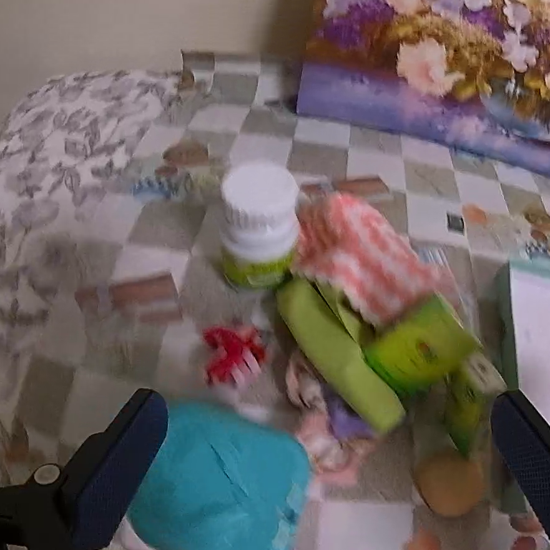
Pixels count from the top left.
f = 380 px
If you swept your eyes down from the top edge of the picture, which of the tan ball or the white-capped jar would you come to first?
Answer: the white-capped jar
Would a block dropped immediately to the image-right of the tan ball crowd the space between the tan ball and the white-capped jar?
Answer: no
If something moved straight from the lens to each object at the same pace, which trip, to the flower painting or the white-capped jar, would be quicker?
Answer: the white-capped jar
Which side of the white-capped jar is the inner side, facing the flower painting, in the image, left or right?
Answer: right
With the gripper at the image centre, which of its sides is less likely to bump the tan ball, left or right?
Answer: left
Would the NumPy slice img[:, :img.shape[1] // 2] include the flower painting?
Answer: no
